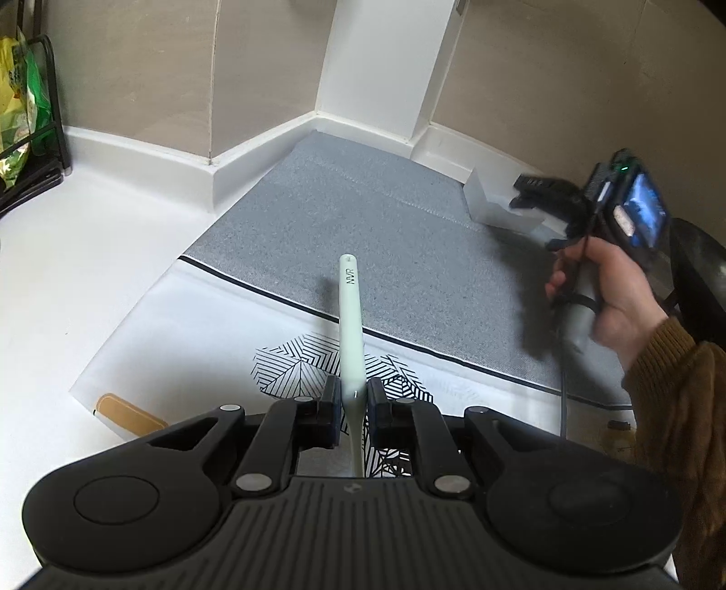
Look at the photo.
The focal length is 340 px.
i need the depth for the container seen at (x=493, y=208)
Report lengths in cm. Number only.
38.8
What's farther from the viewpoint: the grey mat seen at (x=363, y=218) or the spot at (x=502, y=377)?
grey mat seen at (x=363, y=218)
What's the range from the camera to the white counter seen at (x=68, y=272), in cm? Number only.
23.7
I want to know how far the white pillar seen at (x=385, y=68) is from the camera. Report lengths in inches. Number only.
14.7
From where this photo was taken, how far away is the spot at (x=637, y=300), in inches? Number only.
7.5
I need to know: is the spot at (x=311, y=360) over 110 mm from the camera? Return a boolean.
True
